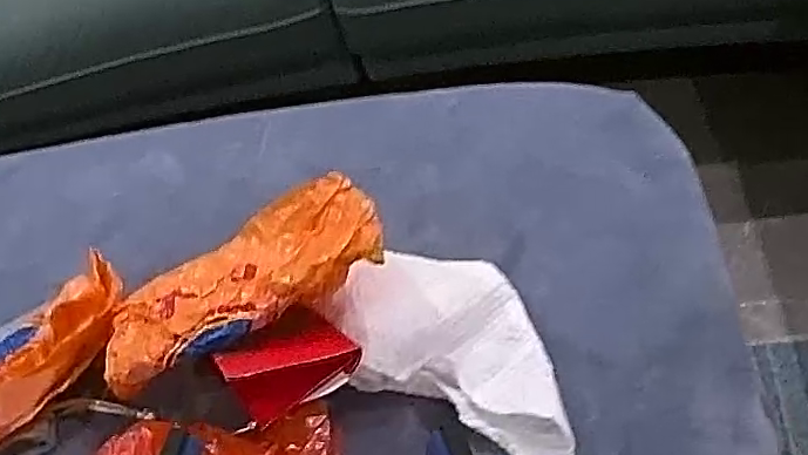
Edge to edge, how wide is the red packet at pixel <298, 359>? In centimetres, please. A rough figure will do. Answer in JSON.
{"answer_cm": 5}
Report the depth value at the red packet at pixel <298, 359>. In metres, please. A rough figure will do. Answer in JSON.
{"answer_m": 0.28}
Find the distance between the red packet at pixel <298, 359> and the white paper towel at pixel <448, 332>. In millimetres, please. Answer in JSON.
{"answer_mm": 70}
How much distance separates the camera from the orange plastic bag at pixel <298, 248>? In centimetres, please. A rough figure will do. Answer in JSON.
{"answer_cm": 30}
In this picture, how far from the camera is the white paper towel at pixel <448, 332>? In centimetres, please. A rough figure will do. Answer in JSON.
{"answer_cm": 31}
